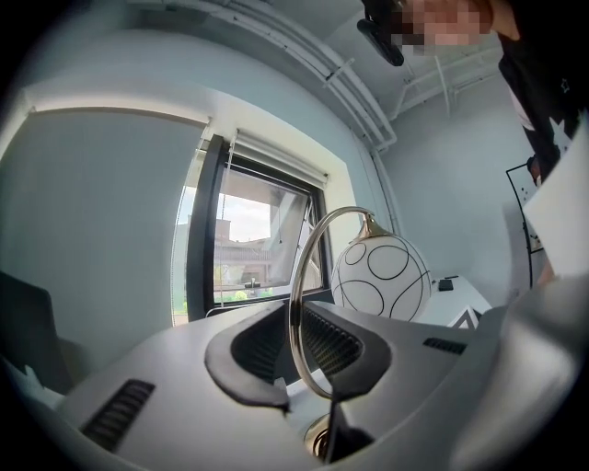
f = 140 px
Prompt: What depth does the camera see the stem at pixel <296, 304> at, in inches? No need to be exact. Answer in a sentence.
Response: From the viewpoint of this photo, the stem at pixel <296, 304> is 4 in away.

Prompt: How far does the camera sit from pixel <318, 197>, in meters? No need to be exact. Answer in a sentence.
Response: From where the picture was taken, pixel <318, 197> is about 1.02 m away.

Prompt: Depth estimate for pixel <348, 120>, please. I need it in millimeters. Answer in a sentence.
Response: The range from the camera to pixel <348, 120> is 1382 mm.

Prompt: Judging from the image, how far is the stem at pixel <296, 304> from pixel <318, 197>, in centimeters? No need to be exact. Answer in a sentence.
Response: The estimated distance from pixel <318, 197> to the stem at pixel <296, 304> is 100 cm.

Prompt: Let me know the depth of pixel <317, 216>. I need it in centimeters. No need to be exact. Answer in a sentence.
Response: Pixel <317, 216> lies at roughly 101 cm from the camera.

